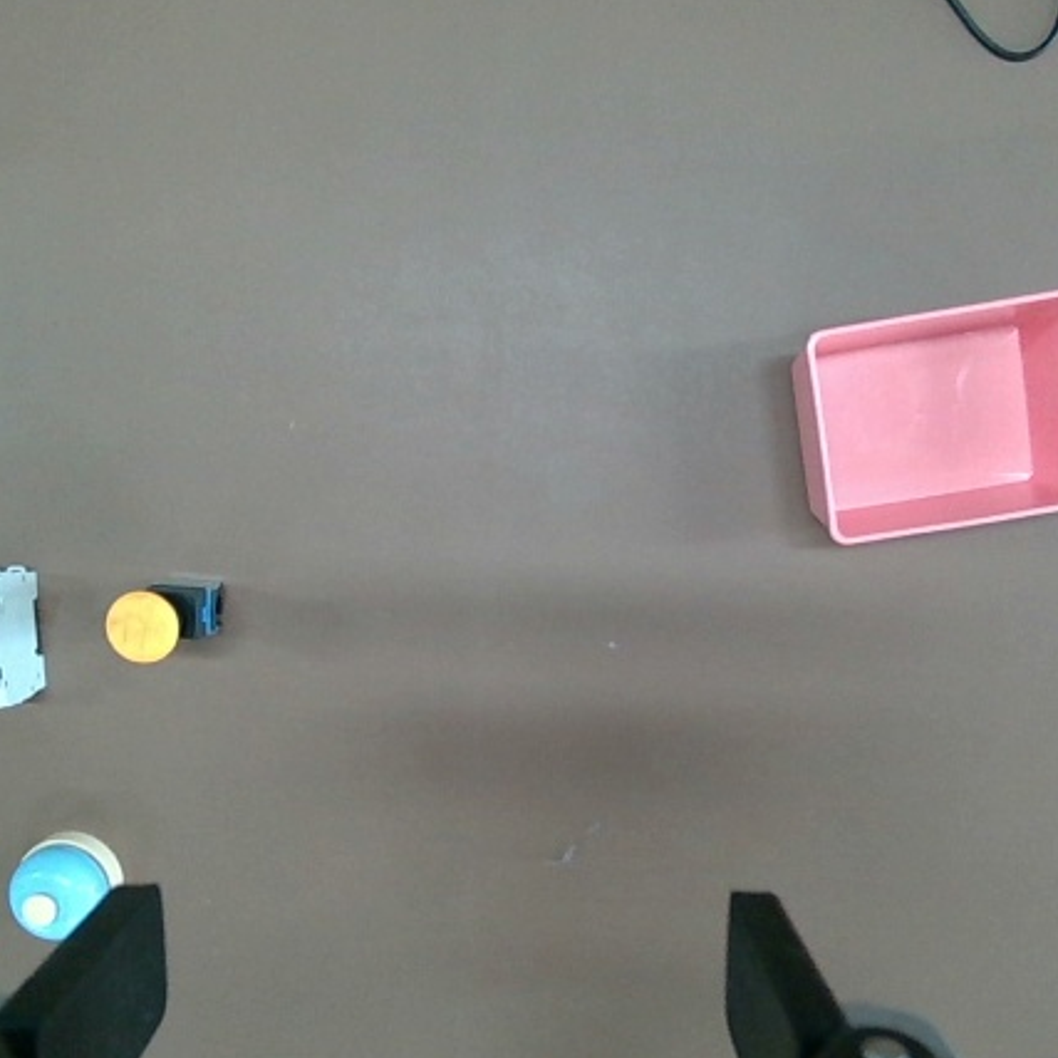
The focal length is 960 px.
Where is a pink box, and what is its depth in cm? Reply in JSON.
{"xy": [945, 419], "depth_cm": 54.6}
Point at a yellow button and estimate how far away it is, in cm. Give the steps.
Pixel: (142, 623)
Edge pixels: (107, 626), (179, 626)
Span in the image = 179 - 107 = 72 px
True span ≈ 3.9 cm
Distance = focal length * true span / span in the image = 960 * 3.9 / 72 = 52.0 cm
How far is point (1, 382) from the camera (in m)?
0.571
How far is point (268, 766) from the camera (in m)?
0.594
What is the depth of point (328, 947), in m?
0.608
